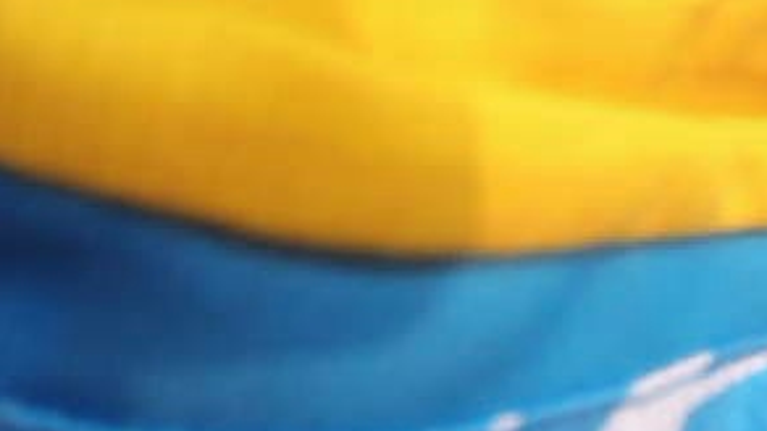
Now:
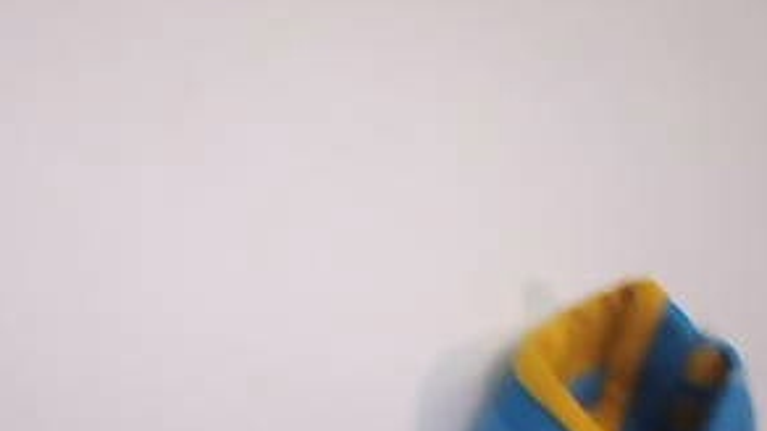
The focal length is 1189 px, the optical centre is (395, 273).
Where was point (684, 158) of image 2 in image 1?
out of view
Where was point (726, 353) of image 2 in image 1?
out of view
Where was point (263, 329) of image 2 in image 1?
out of view
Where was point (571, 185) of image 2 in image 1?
out of view
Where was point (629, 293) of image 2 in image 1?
out of view
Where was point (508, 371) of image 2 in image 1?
out of view
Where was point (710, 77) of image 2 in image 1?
out of view
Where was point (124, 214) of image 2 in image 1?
out of view
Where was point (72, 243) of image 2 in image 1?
out of view
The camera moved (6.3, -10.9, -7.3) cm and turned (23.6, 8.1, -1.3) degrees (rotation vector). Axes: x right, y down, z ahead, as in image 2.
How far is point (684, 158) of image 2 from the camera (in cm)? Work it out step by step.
In image 1: out of view, so can't triangulate
Estimated depth ≈ 43.2 cm
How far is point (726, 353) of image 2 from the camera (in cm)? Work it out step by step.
In image 1: out of view, so can't triangulate
Estimated depth ≈ 33.2 cm
